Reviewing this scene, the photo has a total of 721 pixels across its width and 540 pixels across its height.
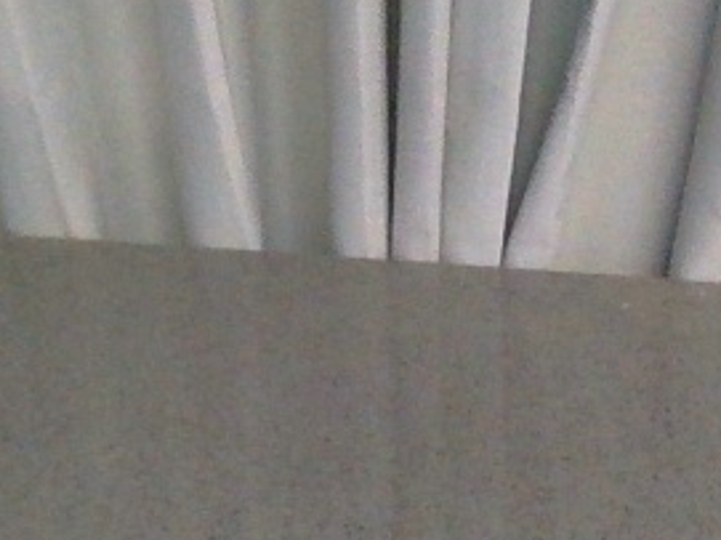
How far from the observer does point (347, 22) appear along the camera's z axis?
0.605m

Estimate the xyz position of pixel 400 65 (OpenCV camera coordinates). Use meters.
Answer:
(0.023, -0.114, 0.611)

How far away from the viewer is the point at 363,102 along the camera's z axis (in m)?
0.626

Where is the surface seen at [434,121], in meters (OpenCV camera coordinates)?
(0.043, -0.084, 0.617)

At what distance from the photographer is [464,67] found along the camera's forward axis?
0.600 meters

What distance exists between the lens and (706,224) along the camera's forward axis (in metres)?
0.609

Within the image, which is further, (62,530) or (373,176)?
(373,176)

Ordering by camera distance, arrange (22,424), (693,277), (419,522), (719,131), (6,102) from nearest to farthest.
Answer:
(419,522)
(22,424)
(719,131)
(693,277)
(6,102)

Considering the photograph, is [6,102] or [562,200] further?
[6,102]

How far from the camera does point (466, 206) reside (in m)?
0.644

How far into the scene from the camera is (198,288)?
661 millimetres

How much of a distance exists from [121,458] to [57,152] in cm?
27.8

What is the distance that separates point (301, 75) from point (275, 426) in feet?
0.769

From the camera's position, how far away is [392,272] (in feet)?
2.182

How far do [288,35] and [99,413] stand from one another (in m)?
0.254

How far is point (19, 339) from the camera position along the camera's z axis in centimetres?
61.2

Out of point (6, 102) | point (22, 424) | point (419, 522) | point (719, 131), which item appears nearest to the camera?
point (419, 522)

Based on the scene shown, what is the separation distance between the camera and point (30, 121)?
0.693 metres

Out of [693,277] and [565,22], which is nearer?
[565,22]

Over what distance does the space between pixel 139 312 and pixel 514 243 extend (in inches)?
9.06

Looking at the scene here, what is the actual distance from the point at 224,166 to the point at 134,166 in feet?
0.244

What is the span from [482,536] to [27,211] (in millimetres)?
433

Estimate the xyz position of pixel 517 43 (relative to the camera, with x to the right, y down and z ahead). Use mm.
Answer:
(84, -120, 582)
